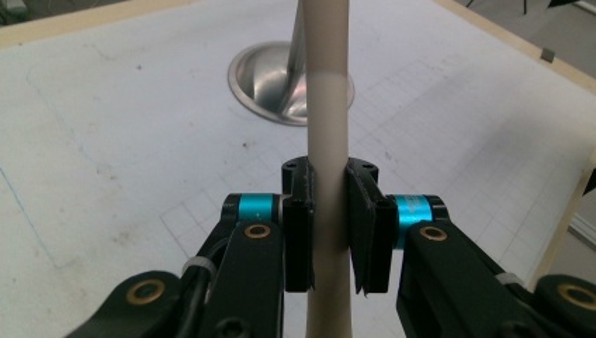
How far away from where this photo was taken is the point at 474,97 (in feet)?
1.334

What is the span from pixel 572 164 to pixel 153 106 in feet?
1.577

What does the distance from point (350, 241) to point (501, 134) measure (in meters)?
0.367

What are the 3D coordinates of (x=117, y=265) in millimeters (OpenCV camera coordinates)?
(-127, 68, 213)

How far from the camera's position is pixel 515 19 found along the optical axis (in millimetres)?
2122

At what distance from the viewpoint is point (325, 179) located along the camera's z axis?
0.318ft

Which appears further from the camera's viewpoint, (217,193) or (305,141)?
(305,141)

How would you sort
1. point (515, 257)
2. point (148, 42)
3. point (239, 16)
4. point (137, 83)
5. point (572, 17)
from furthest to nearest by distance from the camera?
1. point (572, 17)
2. point (239, 16)
3. point (148, 42)
4. point (137, 83)
5. point (515, 257)

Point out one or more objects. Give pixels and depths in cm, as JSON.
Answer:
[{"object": "handle", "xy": [326, 175], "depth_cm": 9.7}, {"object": "metal stand", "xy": [271, 78], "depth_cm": 34.7}]

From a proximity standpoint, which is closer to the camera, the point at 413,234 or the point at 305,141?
the point at 413,234

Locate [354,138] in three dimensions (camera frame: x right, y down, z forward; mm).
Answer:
(60, -32, 324)

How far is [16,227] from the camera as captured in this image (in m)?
0.216

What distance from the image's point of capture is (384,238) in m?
0.075

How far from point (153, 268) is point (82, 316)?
48 mm

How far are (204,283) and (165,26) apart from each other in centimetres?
41.0

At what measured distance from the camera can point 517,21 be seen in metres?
2.099

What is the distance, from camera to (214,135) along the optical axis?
295 millimetres

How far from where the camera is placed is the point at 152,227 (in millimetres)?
233
